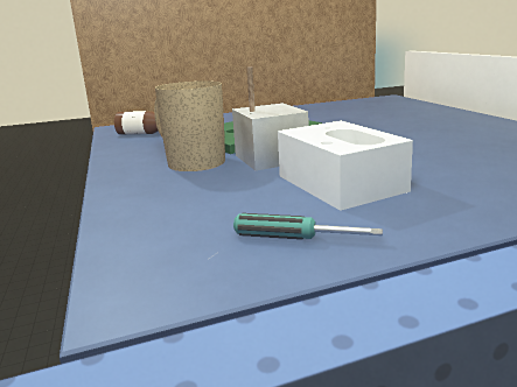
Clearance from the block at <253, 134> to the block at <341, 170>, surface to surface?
3.3 centimetres
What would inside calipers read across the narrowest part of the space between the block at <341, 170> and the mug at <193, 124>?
9.8 centimetres
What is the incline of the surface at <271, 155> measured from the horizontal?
90°
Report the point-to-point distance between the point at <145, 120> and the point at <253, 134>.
31.5 centimetres
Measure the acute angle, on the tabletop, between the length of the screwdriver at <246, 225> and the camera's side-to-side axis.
16°
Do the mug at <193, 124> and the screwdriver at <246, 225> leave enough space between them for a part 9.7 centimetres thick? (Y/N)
Y
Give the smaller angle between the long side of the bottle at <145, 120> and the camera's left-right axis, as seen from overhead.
9°
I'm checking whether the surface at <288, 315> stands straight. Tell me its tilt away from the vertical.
90°
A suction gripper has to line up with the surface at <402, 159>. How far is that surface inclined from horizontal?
90°
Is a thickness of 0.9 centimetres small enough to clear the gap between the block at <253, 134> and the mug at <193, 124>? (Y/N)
Y
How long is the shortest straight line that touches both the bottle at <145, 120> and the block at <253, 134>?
21.3 centimetres
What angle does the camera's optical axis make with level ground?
21°
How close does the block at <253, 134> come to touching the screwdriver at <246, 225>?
17.8 centimetres
